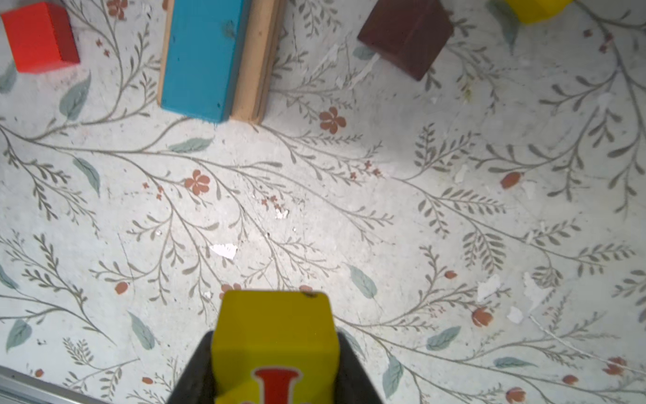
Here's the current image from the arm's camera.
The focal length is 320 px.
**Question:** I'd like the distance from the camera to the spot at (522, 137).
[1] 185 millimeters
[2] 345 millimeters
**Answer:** [1] 185 millimeters

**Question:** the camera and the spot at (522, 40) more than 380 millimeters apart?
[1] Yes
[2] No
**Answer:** [2] No

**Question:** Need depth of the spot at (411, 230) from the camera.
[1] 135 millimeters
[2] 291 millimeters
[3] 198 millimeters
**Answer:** [3] 198 millimeters

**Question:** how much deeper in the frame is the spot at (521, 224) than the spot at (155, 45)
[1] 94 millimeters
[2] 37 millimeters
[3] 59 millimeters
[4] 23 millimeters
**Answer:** [2] 37 millimeters

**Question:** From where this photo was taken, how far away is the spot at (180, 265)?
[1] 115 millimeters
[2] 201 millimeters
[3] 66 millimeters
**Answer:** [2] 201 millimeters

